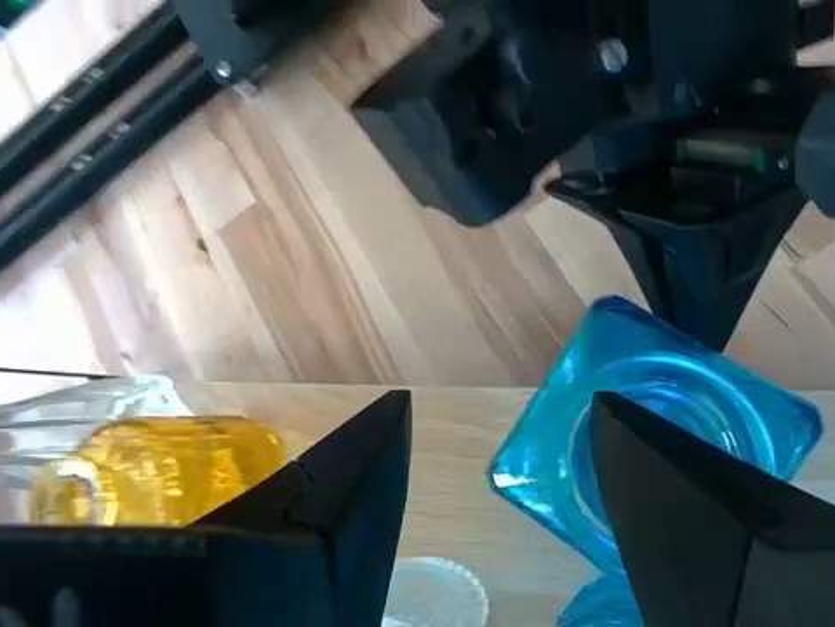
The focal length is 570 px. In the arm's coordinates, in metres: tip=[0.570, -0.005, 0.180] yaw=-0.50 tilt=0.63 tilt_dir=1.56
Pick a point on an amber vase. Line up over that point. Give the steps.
Amber vase: at (160, 471)
Where the gripper would land: (600, 425)
Gap right in the picture: about -0.147 m
Gap up in the picture: about -0.017 m
Picture right, in the arm's axes = (cos(yaw), sin(yaw)) = (cos(-0.50), sin(-0.50)) = (0.878, -0.479)
Picture up, in the arm's axes = (-sin(yaw), cos(yaw)) = (0.479, 0.878)
Move = gap right * picture right + gap up * picture up = -0.147 * (0.878, -0.479) + (-0.017) * (0.479, 0.878) = (-0.137, 0.055) m
New position = tip + move = (0.570, -0.005) + (-0.137, 0.055) = (0.433, 0.050) m
Length of the move = sqrt((-0.137)^2 + 0.055^2) = 0.148 m
Lined up before moving (within 0.02 m)? 0.148 >= 0.02, so no
